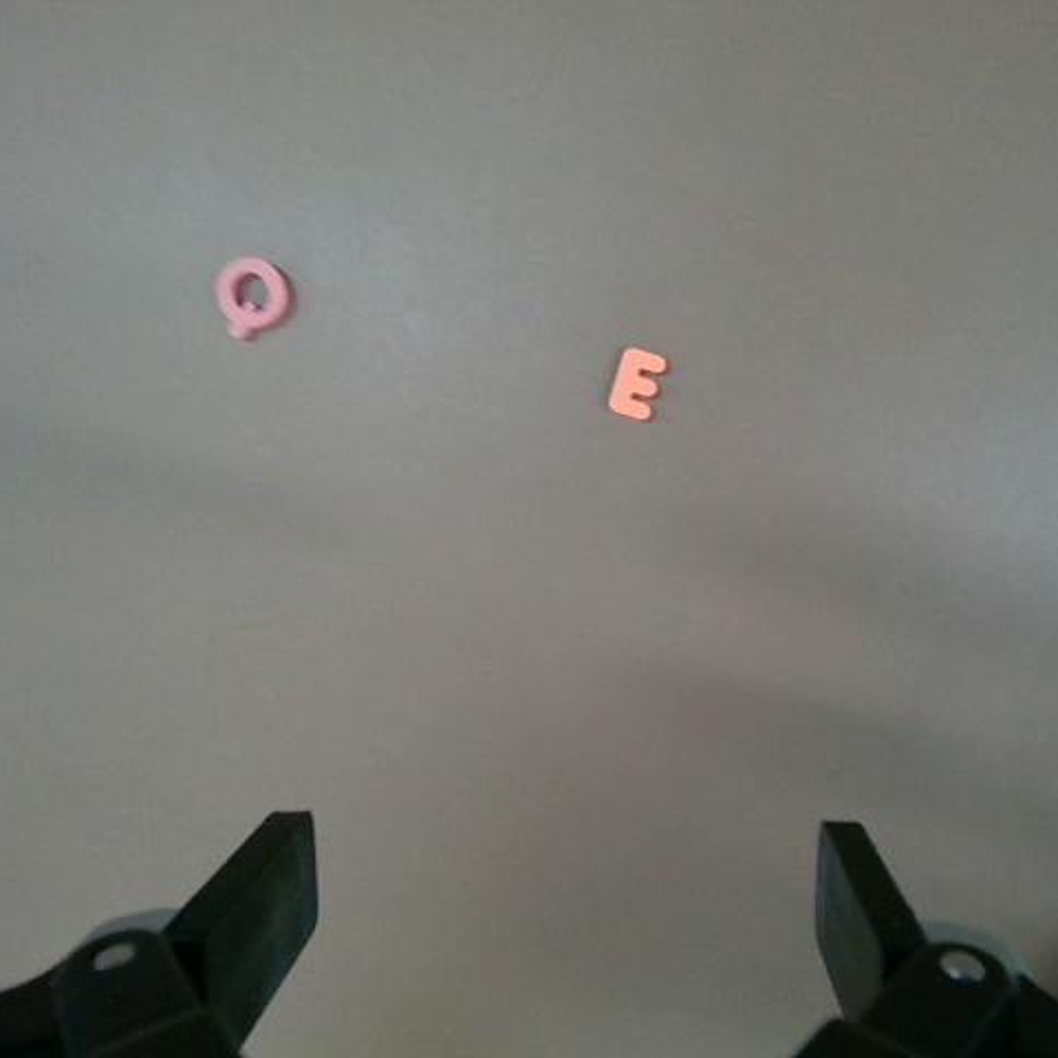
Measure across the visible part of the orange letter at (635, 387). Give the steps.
Actual size ~ 3.2 cm
Endpoints: (626, 416), (648, 351)
Size in pixels = sqrt((648 - 626)**2 + (416 - 351)**2) = 69 px
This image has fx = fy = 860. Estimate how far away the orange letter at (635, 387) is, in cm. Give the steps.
Distance from the camera = focal length * actual size / size in pixels = 860 * 3.2 / 69 = 39.9 cm
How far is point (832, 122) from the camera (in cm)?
39.8
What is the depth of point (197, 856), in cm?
45.2
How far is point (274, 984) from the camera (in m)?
0.135
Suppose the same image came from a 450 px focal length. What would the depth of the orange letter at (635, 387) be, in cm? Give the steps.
Distance from the camera = focal length * actual size / size in pixels = 450 * 3.2 / 69 = 20.9 cm
